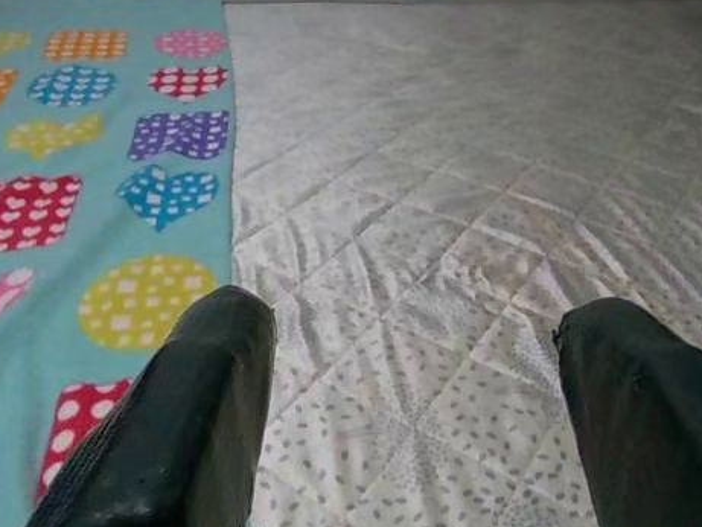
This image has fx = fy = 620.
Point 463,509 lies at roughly 18.6in from the camera.
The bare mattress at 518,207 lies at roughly 31.4in from the camera.
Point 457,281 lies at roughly 26.8in from the camera.
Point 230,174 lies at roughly 32.4in from the camera.
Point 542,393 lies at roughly 22.1in from the camera.
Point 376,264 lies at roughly 27.5in from the camera.
